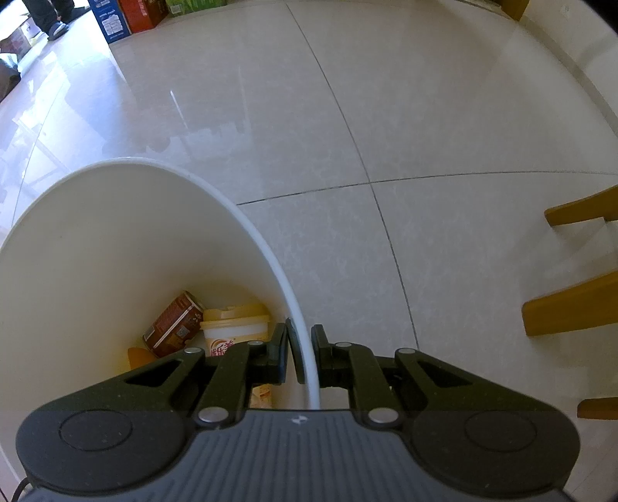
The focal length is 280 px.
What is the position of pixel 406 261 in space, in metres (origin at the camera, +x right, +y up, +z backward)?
(0.139, 0.008, -0.359)

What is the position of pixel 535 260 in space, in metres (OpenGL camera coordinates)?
(0.391, 0.013, -0.354)

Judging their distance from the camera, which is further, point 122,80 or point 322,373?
point 122,80

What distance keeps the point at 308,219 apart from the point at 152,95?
0.46 meters

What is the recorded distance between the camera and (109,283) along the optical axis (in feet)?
0.68

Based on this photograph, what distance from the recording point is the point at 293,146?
1.348 feet

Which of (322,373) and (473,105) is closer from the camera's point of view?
(322,373)

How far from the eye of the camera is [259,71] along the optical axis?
47.0 cm

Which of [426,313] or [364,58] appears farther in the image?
[364,58]

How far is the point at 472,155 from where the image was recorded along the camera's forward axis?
405mm

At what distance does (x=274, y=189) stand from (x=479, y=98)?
0.51m

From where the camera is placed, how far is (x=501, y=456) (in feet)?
0.12

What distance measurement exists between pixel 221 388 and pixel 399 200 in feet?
1.23

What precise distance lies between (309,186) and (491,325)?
1.084 ft

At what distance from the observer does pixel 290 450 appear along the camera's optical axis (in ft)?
0.15

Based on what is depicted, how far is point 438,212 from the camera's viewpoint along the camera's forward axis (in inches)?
14.78

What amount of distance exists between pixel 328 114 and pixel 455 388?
1.539 ft

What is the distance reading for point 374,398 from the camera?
6.4 centimetres

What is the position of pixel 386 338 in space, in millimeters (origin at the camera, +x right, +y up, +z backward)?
(104, -87, -334)

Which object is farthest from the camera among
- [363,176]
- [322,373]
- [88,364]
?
[363,176]

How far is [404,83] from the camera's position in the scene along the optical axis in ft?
1.50

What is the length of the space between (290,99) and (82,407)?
1.704ft

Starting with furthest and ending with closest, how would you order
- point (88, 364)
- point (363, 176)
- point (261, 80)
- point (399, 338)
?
point (261, 80) > point (363, 176) > point (399, 338) > point (88, 364)
